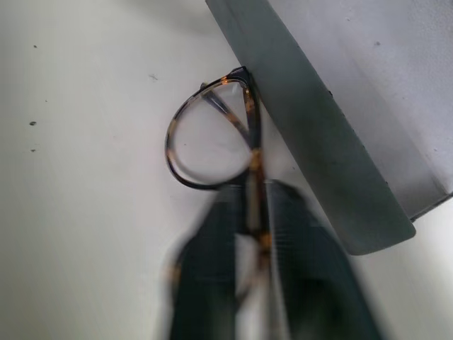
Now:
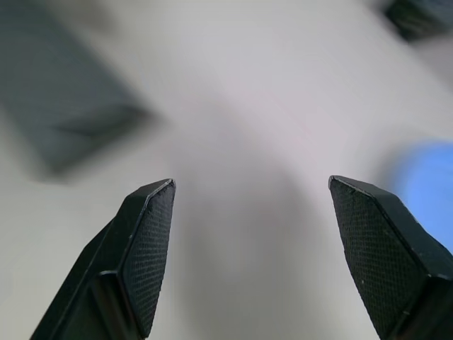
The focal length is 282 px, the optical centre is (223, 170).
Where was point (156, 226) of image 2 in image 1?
on the gripper
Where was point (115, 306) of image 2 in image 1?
on the gripper
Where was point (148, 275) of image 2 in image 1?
on the gripper
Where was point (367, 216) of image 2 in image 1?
on the gripper
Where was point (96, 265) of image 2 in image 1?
on the gripper
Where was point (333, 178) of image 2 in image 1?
on the gripper
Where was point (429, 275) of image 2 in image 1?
on the gripper
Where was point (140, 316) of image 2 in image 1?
on the gripper
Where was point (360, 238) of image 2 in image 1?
on the gripper
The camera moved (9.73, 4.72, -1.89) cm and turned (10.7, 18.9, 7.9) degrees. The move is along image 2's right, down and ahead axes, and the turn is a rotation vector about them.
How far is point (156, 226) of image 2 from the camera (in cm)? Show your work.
Match in image 1: it moves with the camera, so can't triangulate
Depth by eye ≈ 8.0 cm
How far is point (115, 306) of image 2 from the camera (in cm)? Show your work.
Match in image 1: it moves with the camera, so can't triangulate
Depth by eye ≈ 5.9 cm
